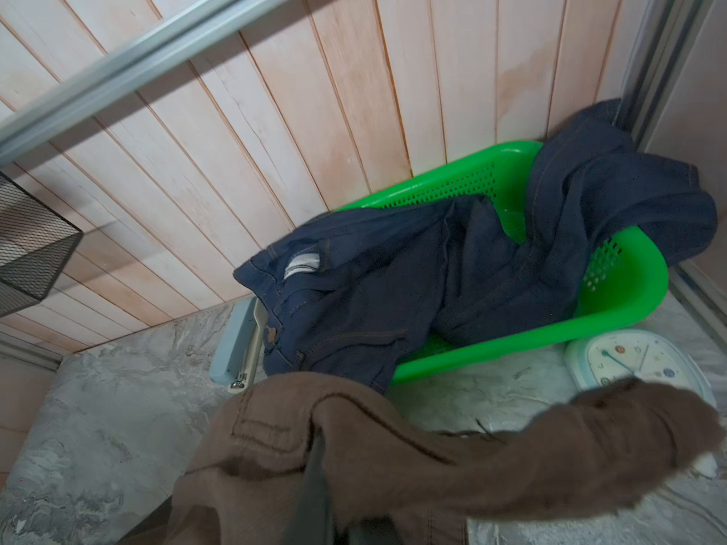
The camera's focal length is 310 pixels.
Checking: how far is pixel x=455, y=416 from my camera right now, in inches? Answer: 14.7 in.
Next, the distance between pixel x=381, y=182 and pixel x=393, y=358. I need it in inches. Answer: 10.0 in.
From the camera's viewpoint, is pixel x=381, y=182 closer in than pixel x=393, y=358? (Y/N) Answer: N.
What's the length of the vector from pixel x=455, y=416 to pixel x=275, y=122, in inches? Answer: 15.9 in.
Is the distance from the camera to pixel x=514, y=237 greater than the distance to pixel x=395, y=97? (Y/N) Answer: Y.
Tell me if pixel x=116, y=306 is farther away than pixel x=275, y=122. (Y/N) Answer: Y.
